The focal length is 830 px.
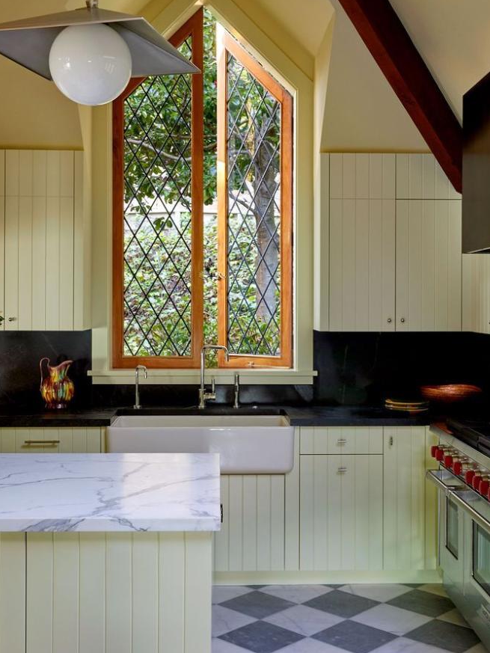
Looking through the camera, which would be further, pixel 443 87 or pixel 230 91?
pixel 230 91

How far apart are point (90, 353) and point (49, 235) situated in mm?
790

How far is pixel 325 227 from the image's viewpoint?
464 cm

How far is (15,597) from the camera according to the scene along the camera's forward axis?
2261 mm

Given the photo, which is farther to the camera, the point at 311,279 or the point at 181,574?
the point at 311,279

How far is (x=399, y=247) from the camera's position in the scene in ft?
15.3

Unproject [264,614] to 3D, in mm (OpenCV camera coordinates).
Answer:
(94, 1402, 4083)

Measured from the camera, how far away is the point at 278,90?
5022mm

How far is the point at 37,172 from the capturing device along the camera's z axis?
448 cm

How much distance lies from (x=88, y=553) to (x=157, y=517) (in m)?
0.24

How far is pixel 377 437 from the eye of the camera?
14.6ft

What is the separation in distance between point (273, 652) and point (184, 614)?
158 centimetres

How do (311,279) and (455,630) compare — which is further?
(311,279)

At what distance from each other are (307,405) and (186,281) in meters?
1.05

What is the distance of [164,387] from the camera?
4.92 meters

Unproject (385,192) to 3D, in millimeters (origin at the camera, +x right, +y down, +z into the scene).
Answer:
(794, -758, 4660)

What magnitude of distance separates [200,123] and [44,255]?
4.24 feet

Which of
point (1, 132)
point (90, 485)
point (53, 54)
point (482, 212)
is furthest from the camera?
point (1, 132)

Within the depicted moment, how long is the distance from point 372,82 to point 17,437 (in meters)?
2.64

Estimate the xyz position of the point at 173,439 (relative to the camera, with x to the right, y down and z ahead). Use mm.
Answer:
(-385, 603, 4432)

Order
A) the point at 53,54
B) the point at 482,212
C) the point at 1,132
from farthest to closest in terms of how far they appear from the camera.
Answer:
the point at 1,132, the point at 482,212, the point at 53,54

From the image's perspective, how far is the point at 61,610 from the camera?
7.43ft

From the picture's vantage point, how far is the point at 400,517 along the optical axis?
14.7 feet
